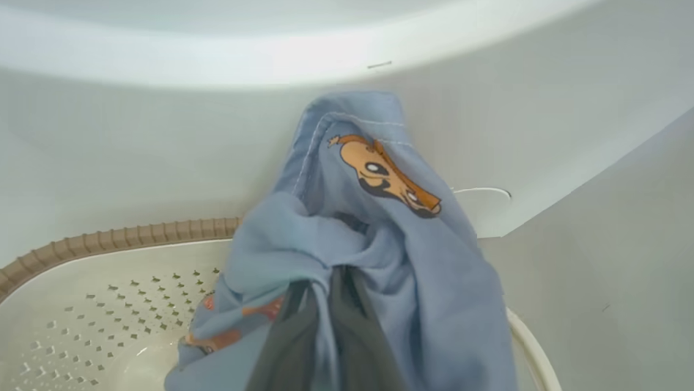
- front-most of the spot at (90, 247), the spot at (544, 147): the spot at (90, 247)
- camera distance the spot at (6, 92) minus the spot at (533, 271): -286 millimetres
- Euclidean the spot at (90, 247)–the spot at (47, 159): 64 millimetres
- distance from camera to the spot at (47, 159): 143 millimetres
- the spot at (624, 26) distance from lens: 149 millimetres
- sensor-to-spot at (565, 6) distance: 137 millimetres
